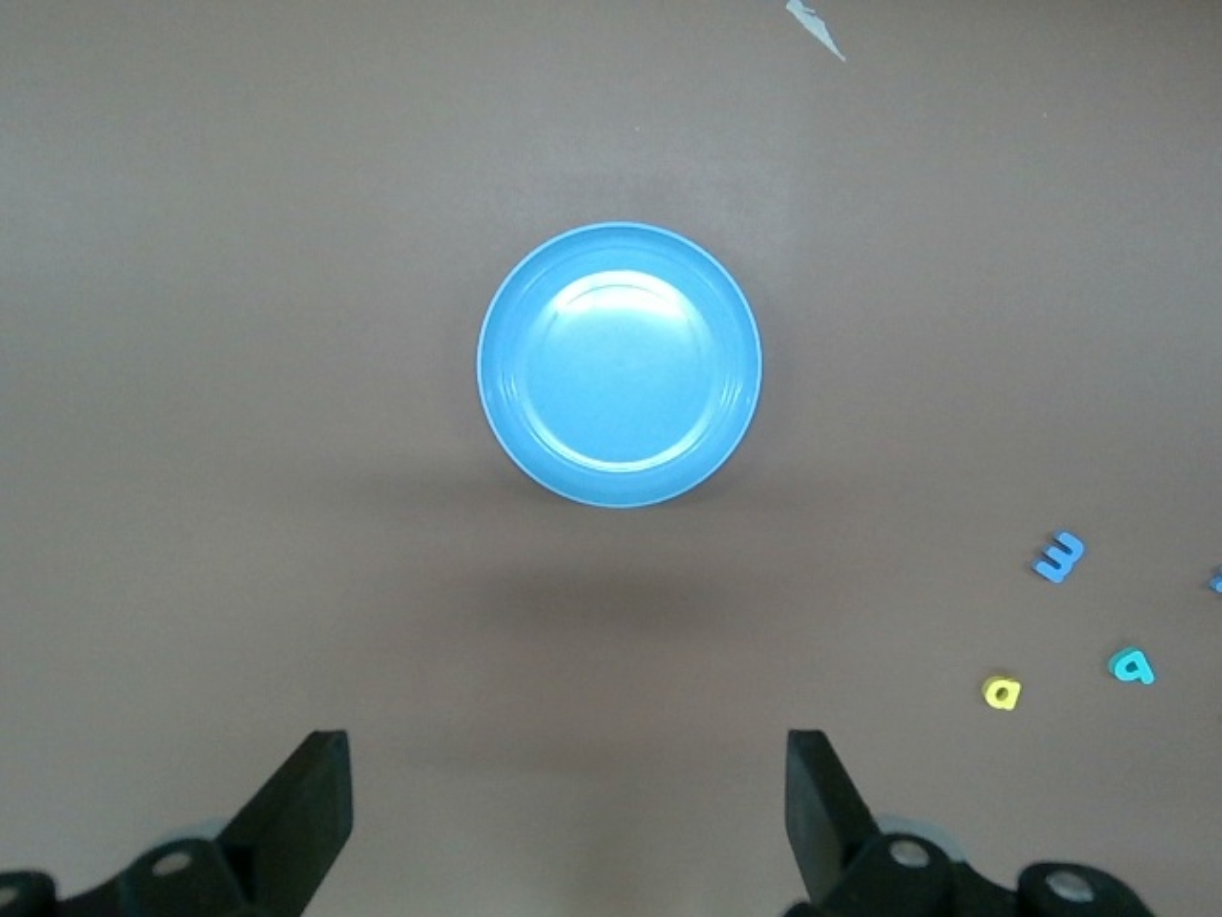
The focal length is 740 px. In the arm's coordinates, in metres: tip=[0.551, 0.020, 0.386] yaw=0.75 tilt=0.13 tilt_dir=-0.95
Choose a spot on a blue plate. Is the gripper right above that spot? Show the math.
Blue plate: pixel (617, 363)
Where the gripper would land: (611, 440)
Gap right in the picture ~ 0.006 m
Gap up in the picture ~ 0.055 m
Picture right, in the arm's axes = (cos(yaw), sin(yaw)) = (cos(0.75), sin(0.75)) = (0.732, 0.682)
Picture up, in the arm's axes = (-sin(yaw), cos(yaw)) = (-0.682, 0.732)
Move = gap right * picture right + gap up * picture up = 0.006 * (0.732, 0.682) + 0.055 * (-0.682, 0.732) = (-0.033, 0.044) m
Goal = tip + move = (0.551, 0.020) + (-0.033, 0.044) = (0.518, 0.064) m
Distance to move = sqrt((-0.033)**2 + 0.044**2) = 0.055 m
Lined up (within 0.02 m)? 0.055 >= 0.02, so no
